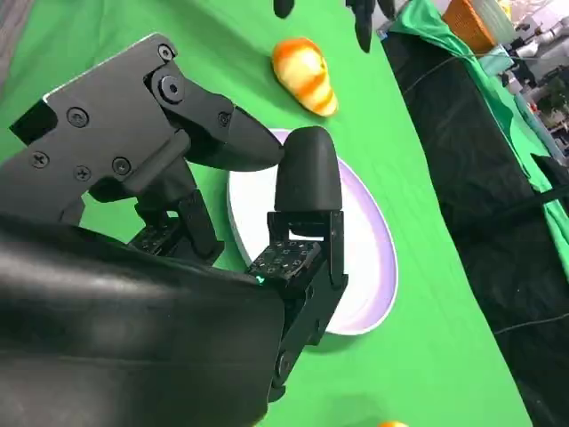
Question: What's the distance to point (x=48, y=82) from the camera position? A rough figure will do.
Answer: around 24cm

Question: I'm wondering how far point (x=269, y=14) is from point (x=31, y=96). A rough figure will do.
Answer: around 40cm

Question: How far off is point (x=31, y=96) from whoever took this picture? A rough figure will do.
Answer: around 23cm

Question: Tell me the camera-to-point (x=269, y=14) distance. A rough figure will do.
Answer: around 52cm

